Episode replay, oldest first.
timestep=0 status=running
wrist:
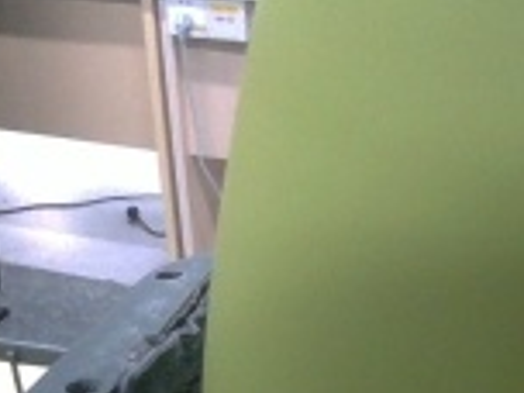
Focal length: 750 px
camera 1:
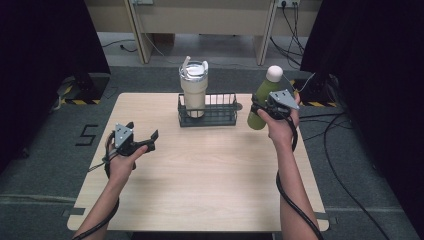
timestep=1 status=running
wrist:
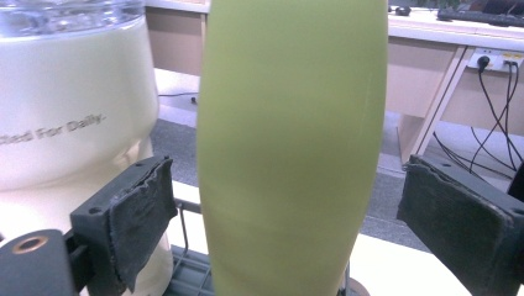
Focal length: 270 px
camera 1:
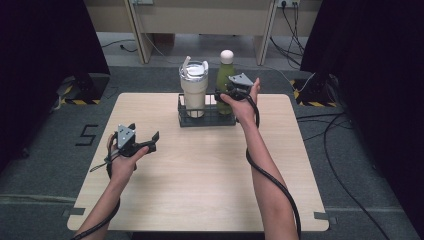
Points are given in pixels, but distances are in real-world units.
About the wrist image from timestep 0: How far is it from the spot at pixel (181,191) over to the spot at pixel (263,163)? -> 1.743 m
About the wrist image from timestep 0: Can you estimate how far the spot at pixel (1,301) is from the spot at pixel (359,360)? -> 1.785 m
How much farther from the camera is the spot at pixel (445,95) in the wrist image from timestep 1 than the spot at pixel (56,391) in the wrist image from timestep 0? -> 1.137 m
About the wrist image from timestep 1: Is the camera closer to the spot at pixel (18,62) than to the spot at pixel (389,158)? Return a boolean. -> true
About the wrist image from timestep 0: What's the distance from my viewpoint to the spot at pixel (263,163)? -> 0.064 m
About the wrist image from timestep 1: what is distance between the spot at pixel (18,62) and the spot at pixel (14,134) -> 0.025 m
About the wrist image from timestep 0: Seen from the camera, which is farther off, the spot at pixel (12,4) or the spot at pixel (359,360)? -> the spot at pixel (12,4)
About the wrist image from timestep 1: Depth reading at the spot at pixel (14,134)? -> 0.088 m
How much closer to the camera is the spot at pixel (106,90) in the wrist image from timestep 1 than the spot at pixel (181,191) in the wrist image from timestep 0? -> 1.696 m
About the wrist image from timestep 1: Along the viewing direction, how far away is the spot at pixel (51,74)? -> 0.086 m
